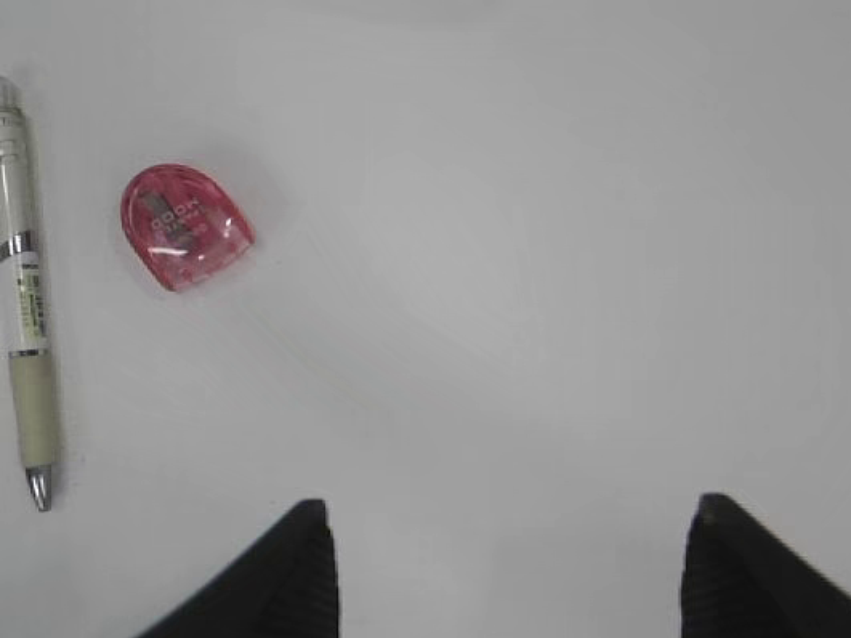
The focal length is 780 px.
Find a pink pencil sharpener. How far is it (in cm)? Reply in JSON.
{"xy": [186, 231], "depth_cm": 28.0}
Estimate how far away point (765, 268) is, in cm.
36.0
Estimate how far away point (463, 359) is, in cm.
32.1
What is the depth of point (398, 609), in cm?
31.2
